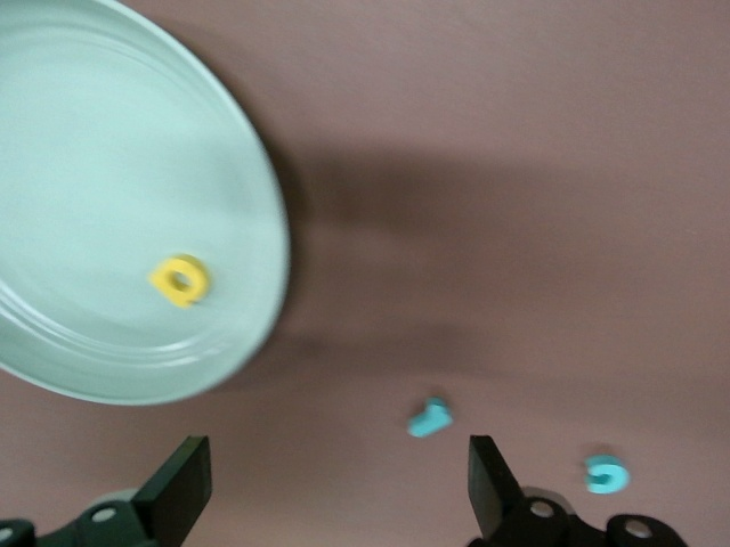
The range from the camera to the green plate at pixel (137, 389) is 240 mm.
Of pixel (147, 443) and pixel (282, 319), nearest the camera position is pixel (282, 319).
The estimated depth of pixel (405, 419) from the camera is 265 mm.
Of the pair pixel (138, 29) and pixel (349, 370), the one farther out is pixel (349, 370).
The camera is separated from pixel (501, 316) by 232 mm.
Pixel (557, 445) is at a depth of 265 mm.
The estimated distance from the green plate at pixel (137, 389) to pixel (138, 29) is 176 mm.
